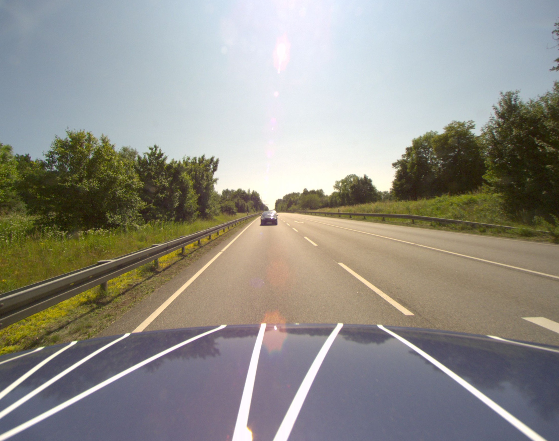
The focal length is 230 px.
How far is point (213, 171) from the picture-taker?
959 inches

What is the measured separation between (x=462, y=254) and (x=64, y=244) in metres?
13.2

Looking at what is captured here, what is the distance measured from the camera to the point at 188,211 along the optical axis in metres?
18.0

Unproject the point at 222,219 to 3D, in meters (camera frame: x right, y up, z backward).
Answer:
(-7.64, 0.15, -29.15)

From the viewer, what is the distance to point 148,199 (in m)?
13.5

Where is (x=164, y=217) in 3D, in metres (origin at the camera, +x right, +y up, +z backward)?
(-7.61, 0.22, -14.38)

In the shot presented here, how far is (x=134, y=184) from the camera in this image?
11.3m

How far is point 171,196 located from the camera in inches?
599

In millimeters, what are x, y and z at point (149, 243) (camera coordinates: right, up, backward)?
(-5547, -955, -9260)

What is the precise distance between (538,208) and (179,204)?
69.8ft

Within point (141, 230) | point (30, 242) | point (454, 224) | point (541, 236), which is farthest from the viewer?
point (454, 224)

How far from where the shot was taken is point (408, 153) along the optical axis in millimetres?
39408

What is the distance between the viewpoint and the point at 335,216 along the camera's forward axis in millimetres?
34534

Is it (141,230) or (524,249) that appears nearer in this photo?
(524,249)

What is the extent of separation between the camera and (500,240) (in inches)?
393

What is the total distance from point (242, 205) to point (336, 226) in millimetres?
54045

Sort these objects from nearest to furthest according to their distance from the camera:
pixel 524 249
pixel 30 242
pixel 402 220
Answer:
pixel 30 242 < pixel 524 249 < pixel 402 220

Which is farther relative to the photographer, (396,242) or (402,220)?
(402,220)

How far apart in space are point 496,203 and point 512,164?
2.85 meters

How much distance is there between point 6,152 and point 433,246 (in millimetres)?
32113

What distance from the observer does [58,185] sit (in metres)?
9.14

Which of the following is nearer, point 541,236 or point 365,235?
point 541,236

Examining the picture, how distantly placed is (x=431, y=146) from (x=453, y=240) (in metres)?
29.4
